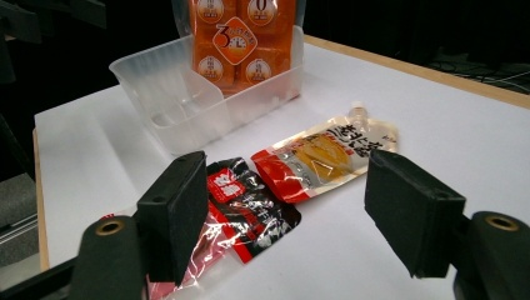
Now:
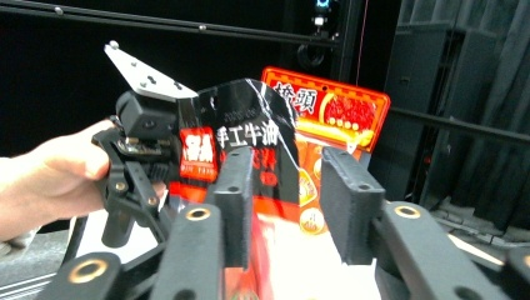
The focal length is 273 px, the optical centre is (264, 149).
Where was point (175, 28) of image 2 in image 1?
out of view
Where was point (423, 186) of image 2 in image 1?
[411, 40]
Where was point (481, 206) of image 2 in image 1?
[475, 49]
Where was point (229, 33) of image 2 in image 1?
out of view
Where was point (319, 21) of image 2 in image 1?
out of view
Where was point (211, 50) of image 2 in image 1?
out of view
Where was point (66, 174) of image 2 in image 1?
out of view
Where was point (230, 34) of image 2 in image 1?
out of view
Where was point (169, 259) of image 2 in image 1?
on the gripper
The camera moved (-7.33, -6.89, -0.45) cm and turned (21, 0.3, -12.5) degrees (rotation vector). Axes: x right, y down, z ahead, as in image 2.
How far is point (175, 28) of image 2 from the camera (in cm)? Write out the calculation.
In image 1: out of view, so can't triangulate
Depth by eye: about 103.5 cm
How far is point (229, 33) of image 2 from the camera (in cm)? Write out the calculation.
In image 1: out of view, so can't triangulate
Depth by eye: about 114.7 cm
